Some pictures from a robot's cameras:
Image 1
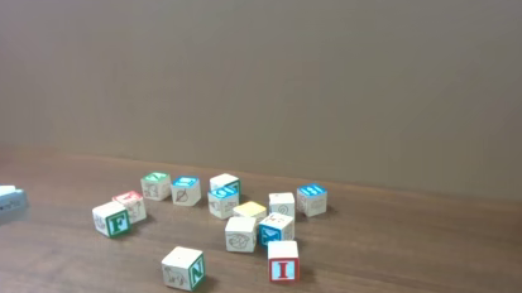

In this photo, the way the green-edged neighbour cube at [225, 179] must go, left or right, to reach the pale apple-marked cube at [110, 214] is left.
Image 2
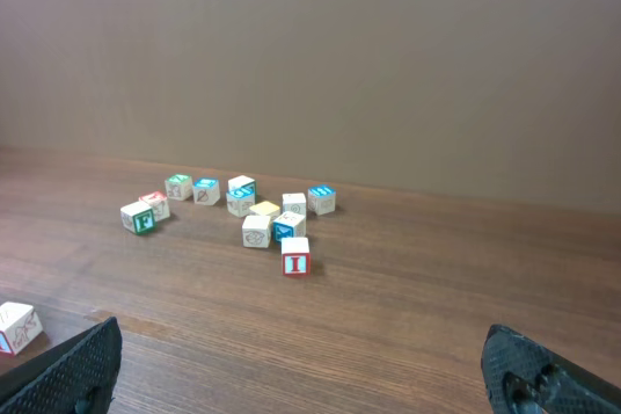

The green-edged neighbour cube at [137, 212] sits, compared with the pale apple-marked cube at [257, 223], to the left in the photo.
